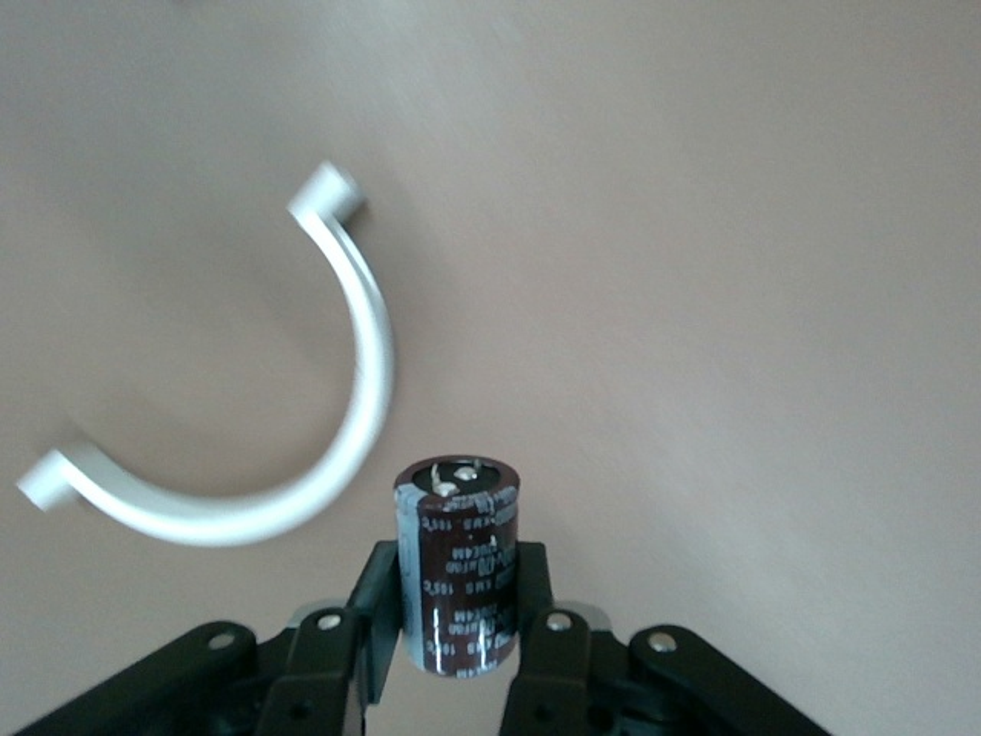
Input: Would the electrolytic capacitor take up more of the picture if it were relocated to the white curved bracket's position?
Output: no
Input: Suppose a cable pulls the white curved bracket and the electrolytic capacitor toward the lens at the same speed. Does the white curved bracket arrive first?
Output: no
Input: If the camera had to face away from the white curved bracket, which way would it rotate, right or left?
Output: right
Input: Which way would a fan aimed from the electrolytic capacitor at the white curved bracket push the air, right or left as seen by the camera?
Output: left
